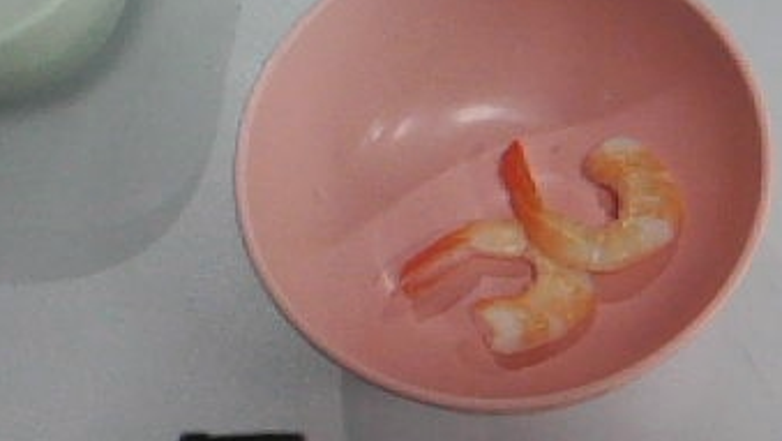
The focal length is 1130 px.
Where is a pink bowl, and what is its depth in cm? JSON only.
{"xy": [471, 42], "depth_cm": 33.0}
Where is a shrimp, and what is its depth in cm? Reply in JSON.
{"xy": [626, 167], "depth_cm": 32.6}
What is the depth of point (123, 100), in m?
0.363
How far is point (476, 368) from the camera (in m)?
0.309
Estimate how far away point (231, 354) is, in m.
0.326
